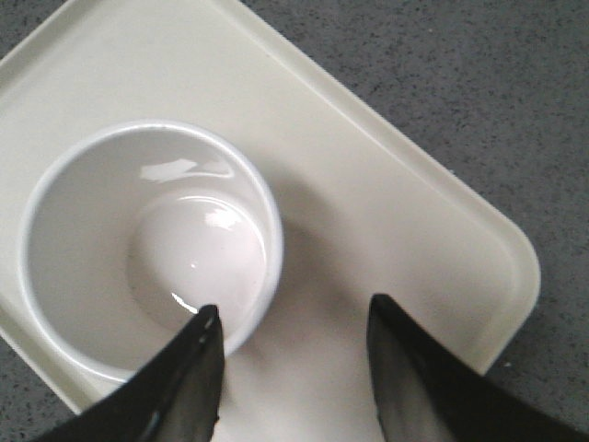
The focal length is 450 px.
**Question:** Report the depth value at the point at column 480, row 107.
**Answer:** 272 millimeters

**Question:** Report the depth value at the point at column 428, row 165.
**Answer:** 252 millimeters

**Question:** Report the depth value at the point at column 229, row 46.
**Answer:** 273 millimeters

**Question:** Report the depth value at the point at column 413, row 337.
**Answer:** 90 millimeters

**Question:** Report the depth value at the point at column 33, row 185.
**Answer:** 254 millimeters

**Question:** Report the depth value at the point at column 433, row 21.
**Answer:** 283 millimeters

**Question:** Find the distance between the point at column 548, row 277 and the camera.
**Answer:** 252 millimeters

